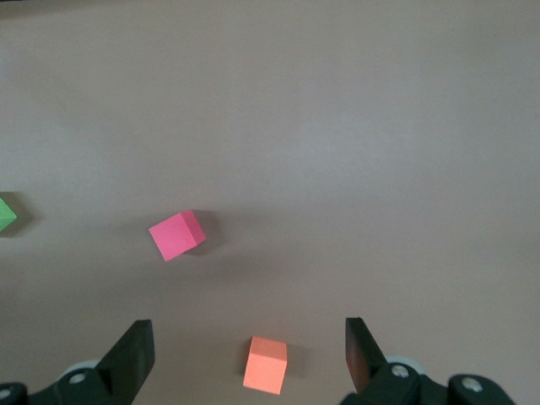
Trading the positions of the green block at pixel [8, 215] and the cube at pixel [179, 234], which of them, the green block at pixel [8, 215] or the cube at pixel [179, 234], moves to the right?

the green block

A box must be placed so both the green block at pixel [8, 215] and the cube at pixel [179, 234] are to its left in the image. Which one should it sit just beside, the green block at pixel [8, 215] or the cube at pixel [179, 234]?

the cube

